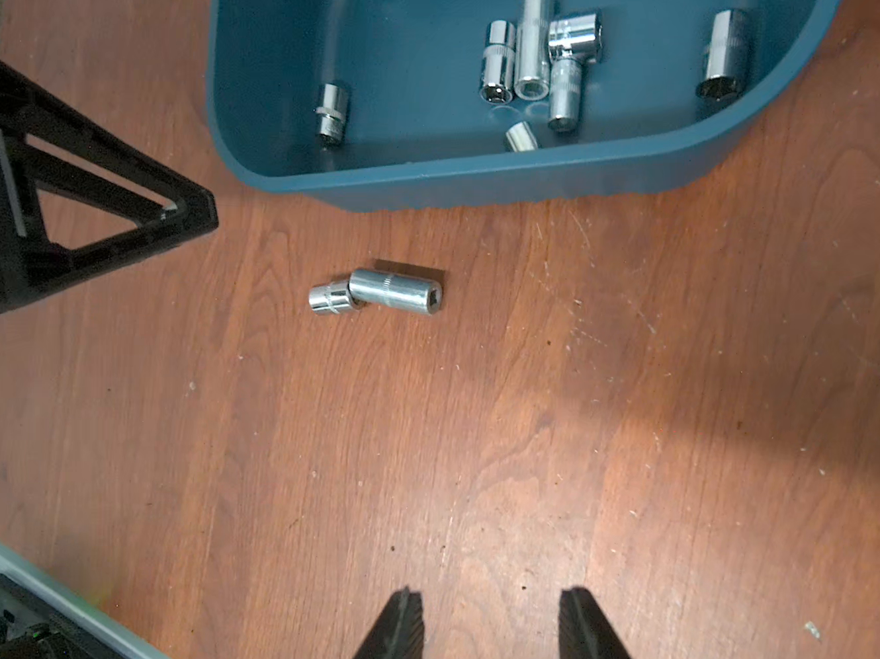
- how much further forward from the gripper tips to the shallow teal-blue plastic storage box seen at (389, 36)
- Only counting the approach direction, the shallow teal-blue plastic storage box is forward of the fingertip plane by 0.230 m.
- Please say if the shallow teal-blue plastic storage box is on the left or right of the tool.
- With respect to the fingers, the shallow teal-blue plastic storage box is located on the left.
- What's the distance to the long chrome cylindrical socket seen at (499, 45) from the camera position?
- Looking through the camera, the long chrome cylindrical socket seen at (499, 45) is about 0.207 m away.
